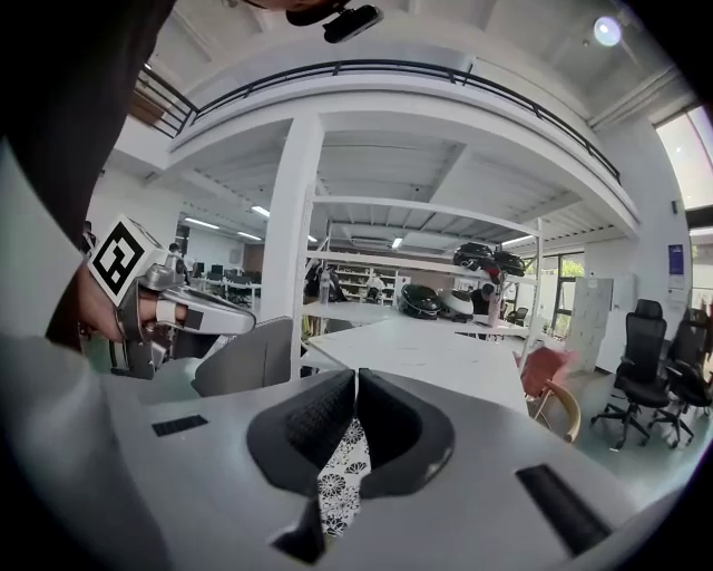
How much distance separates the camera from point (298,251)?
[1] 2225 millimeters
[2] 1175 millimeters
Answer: 2
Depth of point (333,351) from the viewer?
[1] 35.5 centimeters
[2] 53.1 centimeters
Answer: 2
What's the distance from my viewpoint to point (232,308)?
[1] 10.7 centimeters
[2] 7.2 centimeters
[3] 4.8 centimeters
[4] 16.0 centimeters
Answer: 4
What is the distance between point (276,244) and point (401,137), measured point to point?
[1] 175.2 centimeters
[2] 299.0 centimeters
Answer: 1
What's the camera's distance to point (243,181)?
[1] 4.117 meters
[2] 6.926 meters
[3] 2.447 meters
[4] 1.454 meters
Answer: 3
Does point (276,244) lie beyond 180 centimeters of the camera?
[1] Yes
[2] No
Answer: 2
